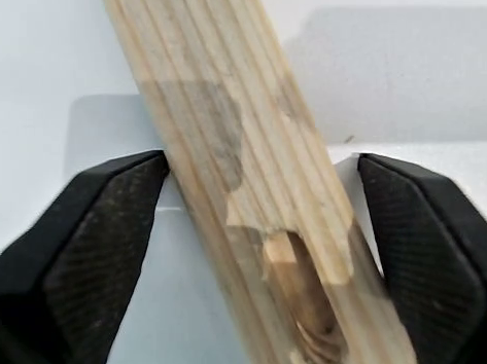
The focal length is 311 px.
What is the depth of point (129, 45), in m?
0.10
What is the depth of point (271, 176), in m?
0.08
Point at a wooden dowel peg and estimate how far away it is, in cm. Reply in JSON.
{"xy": [307, 313], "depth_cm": 7.9}
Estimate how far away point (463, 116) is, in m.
0.10
